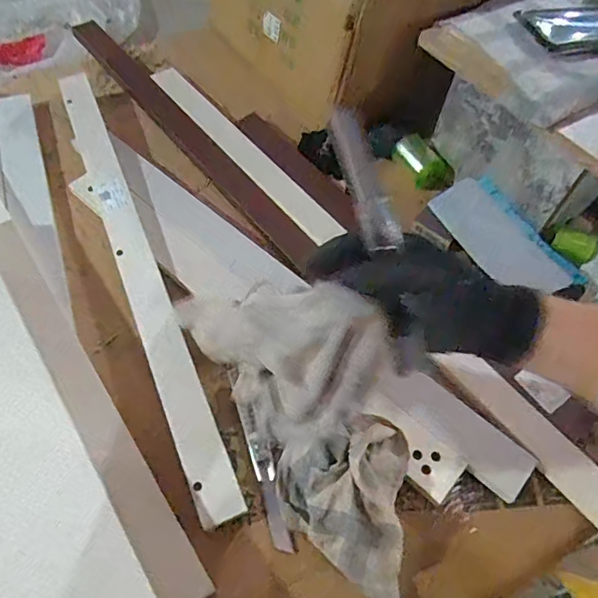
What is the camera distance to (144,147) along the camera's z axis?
838 millimetres

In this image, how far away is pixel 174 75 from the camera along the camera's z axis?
3.020 ft

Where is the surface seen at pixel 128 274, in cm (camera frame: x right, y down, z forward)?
(-22.3, -3.2, 67.4)

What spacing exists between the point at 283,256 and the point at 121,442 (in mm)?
328

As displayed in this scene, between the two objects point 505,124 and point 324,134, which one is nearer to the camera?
point 505,124

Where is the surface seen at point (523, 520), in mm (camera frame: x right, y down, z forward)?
(253, 251, 579)

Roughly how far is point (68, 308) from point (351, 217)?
0.424 meters

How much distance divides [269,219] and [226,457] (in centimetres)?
36.2

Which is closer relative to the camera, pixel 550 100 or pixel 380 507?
pixel 380 507

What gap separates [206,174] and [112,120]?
20.0cm

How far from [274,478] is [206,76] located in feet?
2.626

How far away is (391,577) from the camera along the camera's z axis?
521 millimetres

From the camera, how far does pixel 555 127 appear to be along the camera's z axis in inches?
25.23

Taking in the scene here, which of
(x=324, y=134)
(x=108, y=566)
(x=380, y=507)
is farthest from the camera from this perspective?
(x=324, y=134)

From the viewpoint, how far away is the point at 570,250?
2.538 ft

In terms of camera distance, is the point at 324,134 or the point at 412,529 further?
the point at 324,134

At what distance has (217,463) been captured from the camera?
0.576 metres

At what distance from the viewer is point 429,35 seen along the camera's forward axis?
717mm

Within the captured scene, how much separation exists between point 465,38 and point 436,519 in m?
0.602

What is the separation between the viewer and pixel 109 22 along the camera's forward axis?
1.724 metres

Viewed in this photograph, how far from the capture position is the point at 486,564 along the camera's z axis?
1.834 ft

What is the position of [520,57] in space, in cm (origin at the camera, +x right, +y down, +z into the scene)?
(28.4, -31.0, 65.5)

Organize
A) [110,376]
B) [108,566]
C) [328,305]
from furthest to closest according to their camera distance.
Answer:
[110,376] > [108,566] > [328,305]
